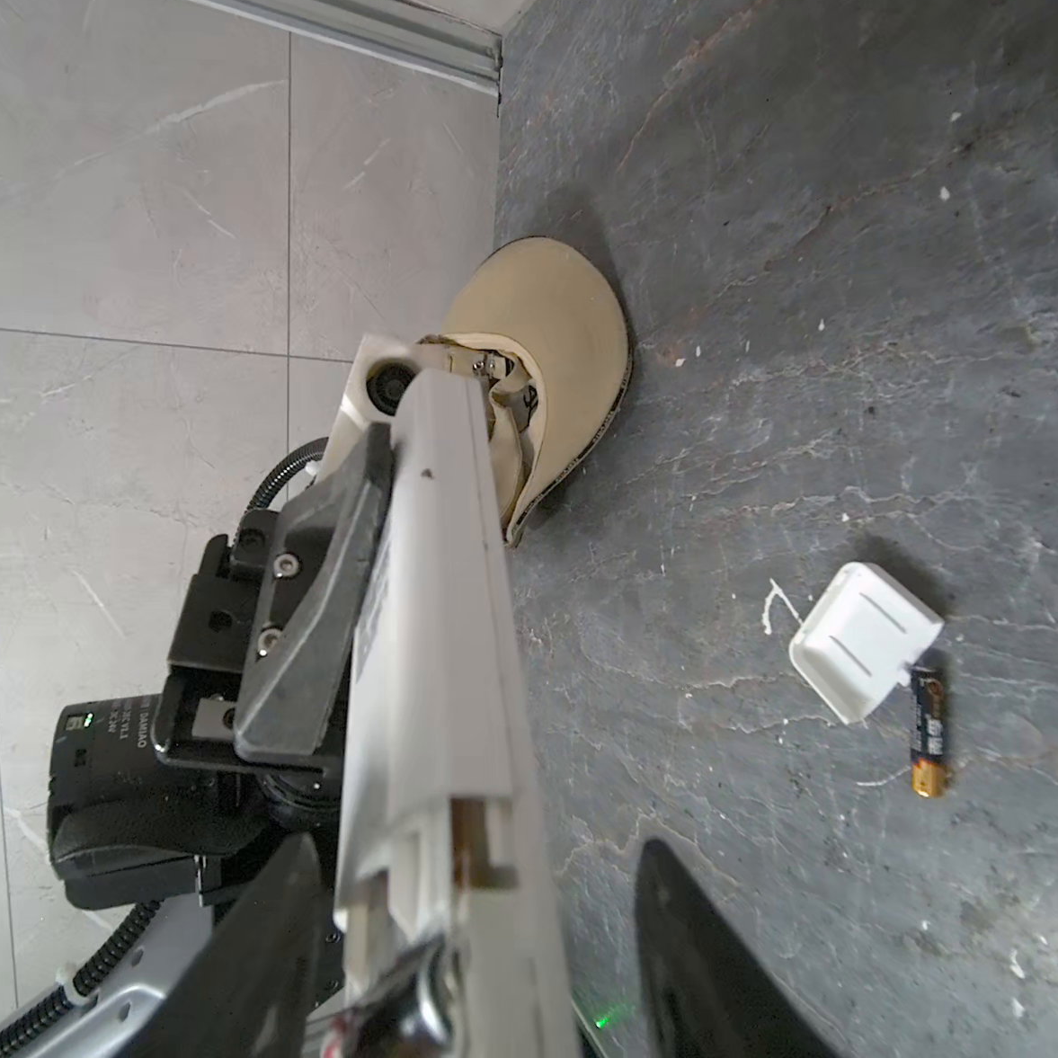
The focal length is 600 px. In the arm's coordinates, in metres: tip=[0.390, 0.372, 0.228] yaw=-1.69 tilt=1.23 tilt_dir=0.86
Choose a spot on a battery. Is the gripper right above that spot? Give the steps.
Battery: at (928, 726)
Going straight down, the gripper lands at: (470, 865)
Error right in the image: about -0.050 m (measured in the arm's xy plane; from this camera angle, the point appears right of the landing spot)
Error up in the image: about -0.010 m (measured in the arm's xy plane; from this camera angle, the point appears above the landing spot)
Image right, in the arm's axes = (cos(yaw), sin(yaw)) = (cos(-1.69), sin(-1.69)) = (-0.119, -0.993)
Image up, in the arm's axes = (-sin(yaw), cos(yaw)) = (0.993, -0.119)
Move = error right * image right + error up * image up = -0.050 * (-0.119, -0.993) + (-0.010) * (0.993, -0.119) = (-0.004, 0.051) m
New position = tip + move = (0.390, 0.372) + (-0.004, 0.051) = (0.386, 0.423) m
Distance to move = sqrt((-0.004)^2 + 0.051^2) = 0.051 m
Lined up (within 0.02 m)? 0.051 >= 0.02, so no
